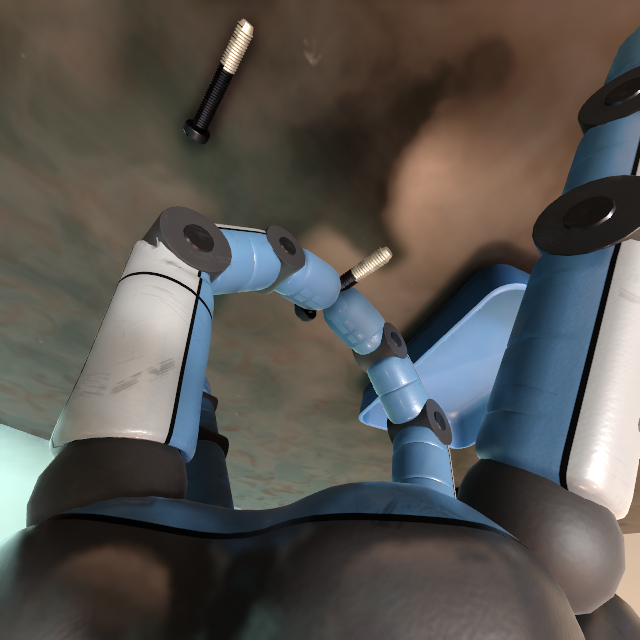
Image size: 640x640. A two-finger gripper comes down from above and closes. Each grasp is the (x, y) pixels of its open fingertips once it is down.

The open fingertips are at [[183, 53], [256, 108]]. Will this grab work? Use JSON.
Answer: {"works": true}

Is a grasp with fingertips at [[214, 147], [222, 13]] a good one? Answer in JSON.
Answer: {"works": false, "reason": "slips"}

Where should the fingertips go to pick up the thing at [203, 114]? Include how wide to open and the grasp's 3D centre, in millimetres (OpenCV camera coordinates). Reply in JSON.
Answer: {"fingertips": [[182, 54], [254, 110]], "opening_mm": 29, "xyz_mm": [-38, -89, 125]}

